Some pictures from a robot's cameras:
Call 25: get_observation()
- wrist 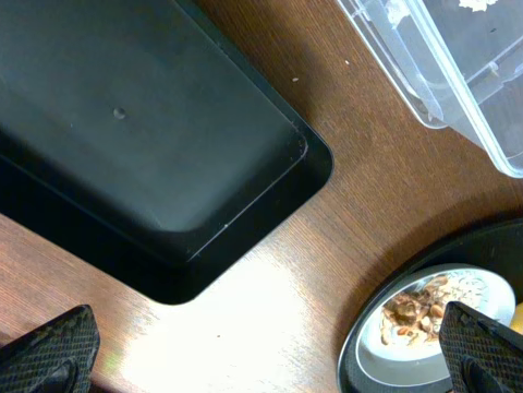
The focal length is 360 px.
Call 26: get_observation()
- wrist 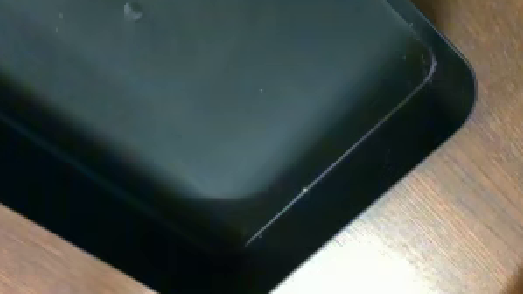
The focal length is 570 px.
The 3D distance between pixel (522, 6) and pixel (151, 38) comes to 17.6 cm.
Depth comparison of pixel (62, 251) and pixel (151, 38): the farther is pixel (62, 251).
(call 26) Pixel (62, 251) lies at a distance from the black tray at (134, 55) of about 12.4 cm.
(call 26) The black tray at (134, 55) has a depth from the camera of 27.8 cm.
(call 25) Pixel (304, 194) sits 28.0 cm from the camera.
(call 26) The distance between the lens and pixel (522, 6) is 25.8 cm.
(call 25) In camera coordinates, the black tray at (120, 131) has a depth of 26.9 cm.
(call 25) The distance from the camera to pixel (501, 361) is 7.0 cm.
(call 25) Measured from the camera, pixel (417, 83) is 27.0 cm away.
